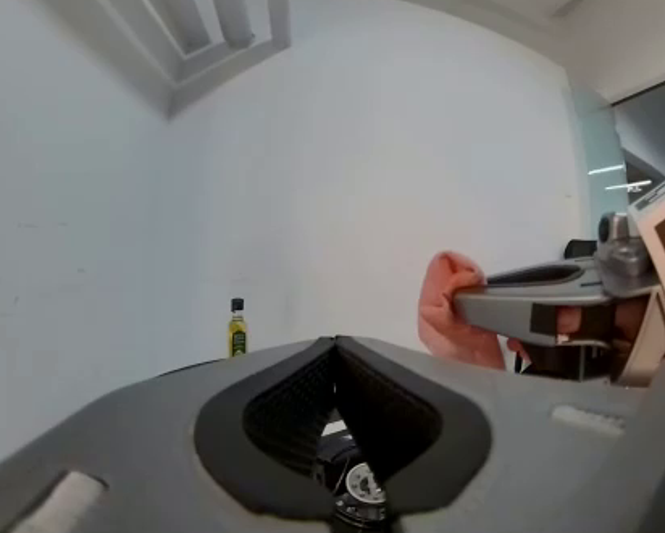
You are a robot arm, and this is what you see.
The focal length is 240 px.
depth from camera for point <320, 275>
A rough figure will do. ~1.05 m
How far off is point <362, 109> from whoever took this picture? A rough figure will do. ~0.98 m
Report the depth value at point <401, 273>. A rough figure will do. ~1.09 m
